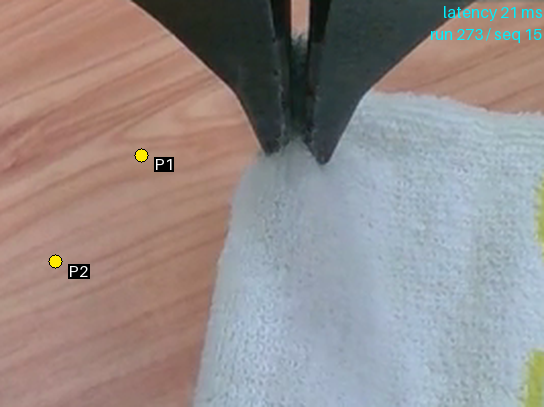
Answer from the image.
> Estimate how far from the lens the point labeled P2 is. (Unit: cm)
17.5 cm
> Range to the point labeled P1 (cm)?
18.3 cm
